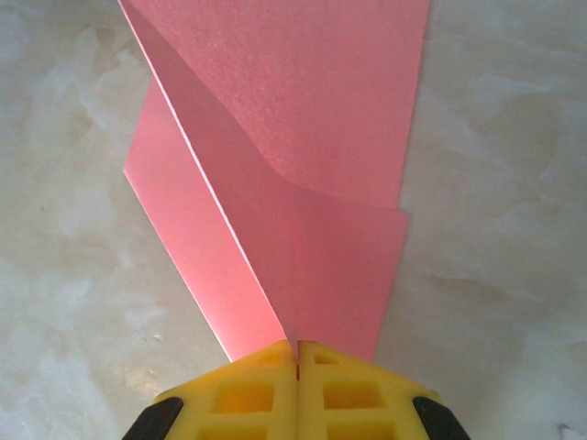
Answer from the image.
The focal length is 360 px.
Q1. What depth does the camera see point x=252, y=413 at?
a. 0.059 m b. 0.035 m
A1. a

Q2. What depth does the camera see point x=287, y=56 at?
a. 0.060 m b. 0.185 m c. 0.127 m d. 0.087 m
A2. c

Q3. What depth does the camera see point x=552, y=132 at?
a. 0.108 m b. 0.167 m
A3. a

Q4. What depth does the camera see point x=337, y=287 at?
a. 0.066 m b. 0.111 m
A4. b

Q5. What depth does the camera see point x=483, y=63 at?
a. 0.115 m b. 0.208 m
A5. a

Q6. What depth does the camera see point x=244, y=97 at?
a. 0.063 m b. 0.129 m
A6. b

